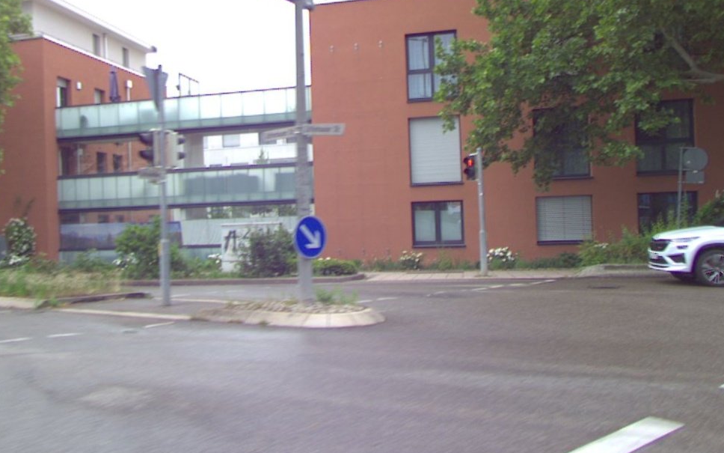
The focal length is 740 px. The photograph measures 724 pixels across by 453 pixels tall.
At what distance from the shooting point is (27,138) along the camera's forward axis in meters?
28.6

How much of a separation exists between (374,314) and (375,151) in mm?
16818

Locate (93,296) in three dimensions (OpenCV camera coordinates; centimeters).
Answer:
(-516, 130, 1379)

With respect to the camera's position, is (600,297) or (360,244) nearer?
(600,297)

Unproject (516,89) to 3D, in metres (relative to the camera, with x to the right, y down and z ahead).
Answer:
(4.24, -3.69, 21.45)

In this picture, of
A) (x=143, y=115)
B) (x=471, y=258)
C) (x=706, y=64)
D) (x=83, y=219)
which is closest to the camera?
(x=706, y=64)

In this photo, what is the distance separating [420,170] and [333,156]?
3102mm

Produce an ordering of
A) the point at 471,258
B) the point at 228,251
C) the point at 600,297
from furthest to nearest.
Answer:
the point at 471,258, the point at 228,251, the point at 600,297

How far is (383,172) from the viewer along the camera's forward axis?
1045 inches

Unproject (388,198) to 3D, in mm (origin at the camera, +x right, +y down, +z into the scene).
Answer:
(862, -963, 26536)

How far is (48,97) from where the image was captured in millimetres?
28773

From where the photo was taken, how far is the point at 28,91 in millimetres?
28556

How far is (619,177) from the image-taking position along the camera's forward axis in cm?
2544

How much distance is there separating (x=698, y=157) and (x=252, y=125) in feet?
48.9

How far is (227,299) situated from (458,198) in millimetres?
14496

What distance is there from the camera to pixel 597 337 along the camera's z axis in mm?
9068

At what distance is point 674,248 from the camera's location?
15.9 m

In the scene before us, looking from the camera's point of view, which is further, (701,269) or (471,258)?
(471,258)

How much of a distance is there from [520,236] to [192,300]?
15.3 metres

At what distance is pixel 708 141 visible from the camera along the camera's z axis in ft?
82.2

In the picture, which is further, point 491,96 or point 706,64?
point 706,64

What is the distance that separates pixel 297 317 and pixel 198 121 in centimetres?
1986

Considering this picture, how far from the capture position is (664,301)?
40.7ft
